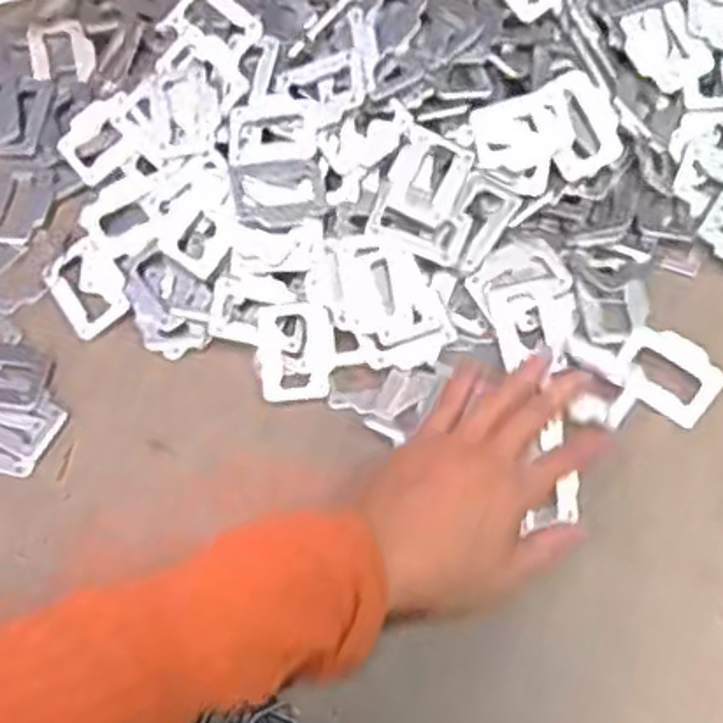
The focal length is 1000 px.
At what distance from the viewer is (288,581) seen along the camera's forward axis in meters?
0.40

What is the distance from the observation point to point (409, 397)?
514 millimetres

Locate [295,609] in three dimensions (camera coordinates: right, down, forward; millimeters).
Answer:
(-26, 99, 394)

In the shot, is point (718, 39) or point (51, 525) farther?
point (718, 39)

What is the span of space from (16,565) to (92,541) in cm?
3.7

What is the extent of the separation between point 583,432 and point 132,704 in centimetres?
26.0

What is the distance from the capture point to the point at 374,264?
0.52m

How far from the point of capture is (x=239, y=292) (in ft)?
1.74

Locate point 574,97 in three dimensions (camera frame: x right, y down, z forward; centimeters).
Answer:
(11.4, -14.1, 54.1)

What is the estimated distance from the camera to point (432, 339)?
1.700 ft

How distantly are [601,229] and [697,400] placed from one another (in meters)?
0.11

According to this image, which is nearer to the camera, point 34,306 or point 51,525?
point 51,525

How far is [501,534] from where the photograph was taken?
45.2 centimetres

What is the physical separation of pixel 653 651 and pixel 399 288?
0.709 ft

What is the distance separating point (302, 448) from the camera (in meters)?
0.51

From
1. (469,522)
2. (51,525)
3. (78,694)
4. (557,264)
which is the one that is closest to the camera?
(78,694)

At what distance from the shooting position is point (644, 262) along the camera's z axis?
0.55 m

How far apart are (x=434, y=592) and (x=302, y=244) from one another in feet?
0.67

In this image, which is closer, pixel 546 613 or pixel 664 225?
pixel 546 613

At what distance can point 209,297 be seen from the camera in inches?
20.81

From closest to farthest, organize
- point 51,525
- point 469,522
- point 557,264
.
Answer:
1. point 469,522
2. point 51,525
3. point 557,264

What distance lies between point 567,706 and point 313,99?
33.7cm

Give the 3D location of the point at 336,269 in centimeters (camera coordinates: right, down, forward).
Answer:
(-1.3, -4.8, 52.2)
